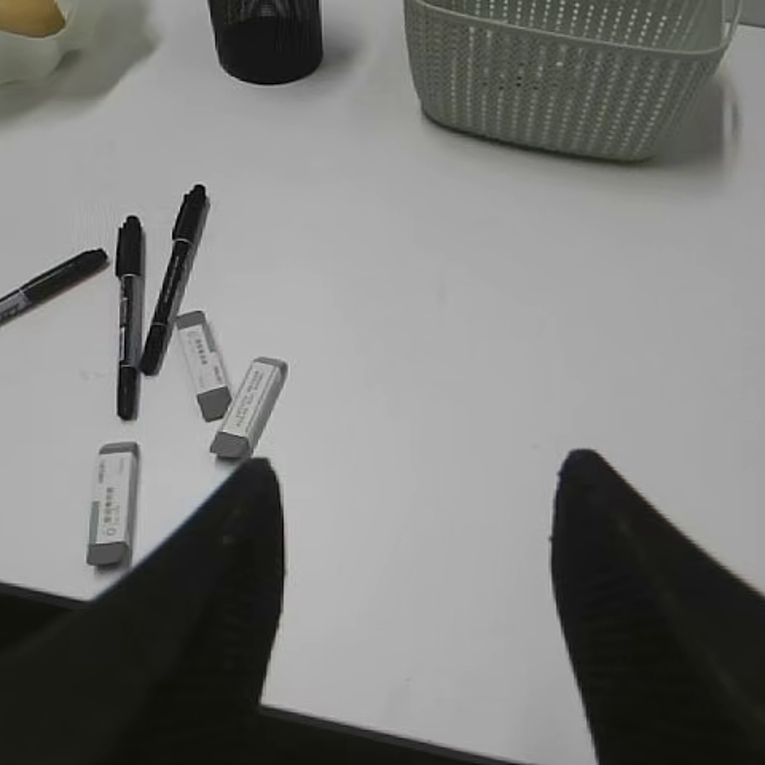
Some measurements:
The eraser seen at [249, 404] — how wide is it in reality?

19 mm.

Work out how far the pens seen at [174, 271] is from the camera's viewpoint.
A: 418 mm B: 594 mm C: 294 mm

A

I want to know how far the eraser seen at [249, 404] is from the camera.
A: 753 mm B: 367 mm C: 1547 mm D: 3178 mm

B

